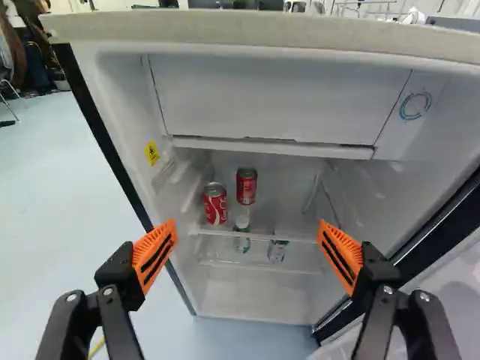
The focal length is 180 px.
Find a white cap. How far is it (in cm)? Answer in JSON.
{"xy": [242, 221], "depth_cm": 52.9}
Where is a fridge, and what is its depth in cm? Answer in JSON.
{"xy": [350, 114], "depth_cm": 25.5}
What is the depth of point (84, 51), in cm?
16.3
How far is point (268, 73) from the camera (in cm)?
22.5
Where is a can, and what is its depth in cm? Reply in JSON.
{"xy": [214, 191], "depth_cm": 42.6}
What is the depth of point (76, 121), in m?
2.017
